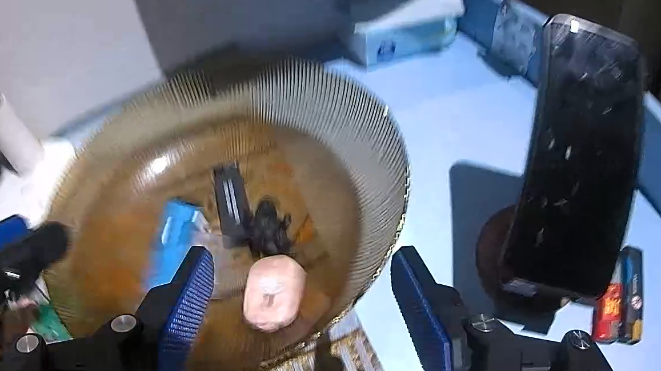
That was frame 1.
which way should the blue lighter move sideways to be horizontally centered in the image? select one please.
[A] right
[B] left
A
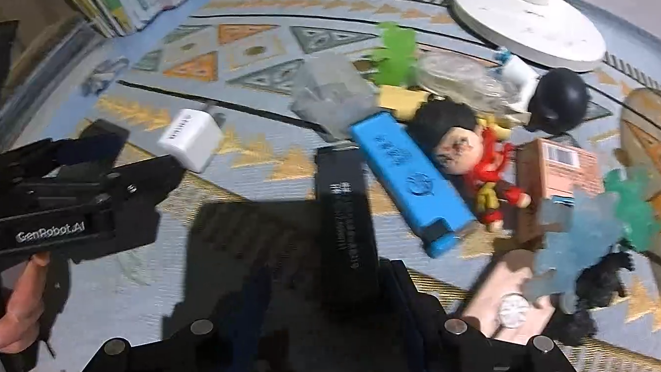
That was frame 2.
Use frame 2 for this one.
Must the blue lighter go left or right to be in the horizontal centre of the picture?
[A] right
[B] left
B
